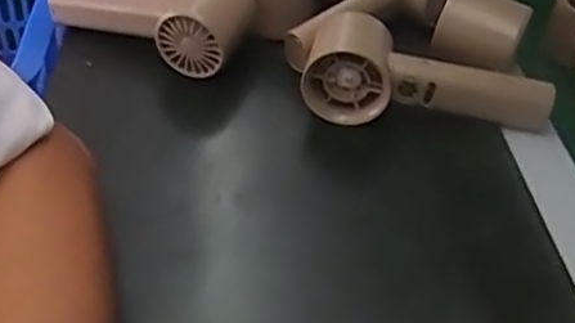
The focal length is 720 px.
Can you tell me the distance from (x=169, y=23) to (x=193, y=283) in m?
0.197

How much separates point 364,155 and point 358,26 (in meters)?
0.089

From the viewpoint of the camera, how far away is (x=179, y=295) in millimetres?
369

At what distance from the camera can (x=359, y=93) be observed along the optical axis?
1.532 ft

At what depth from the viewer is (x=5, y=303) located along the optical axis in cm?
27.2

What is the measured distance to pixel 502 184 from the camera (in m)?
0.434

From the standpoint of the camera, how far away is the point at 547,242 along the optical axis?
0.399 m

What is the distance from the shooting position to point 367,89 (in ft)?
1.521

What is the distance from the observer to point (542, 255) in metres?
0.392

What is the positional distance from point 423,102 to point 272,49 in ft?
0.430

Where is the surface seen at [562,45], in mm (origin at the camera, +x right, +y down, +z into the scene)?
(207, -87, 535)

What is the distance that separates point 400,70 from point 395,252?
128 millimetres

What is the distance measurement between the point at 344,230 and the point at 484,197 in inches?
3.42

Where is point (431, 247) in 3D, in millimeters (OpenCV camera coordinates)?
(79, 46, 400)

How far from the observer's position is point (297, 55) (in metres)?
0.505

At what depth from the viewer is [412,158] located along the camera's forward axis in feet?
1.494

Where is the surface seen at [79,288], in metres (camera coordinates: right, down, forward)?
(-0.081, 0.049, 0.288)

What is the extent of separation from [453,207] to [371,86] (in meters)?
0.095
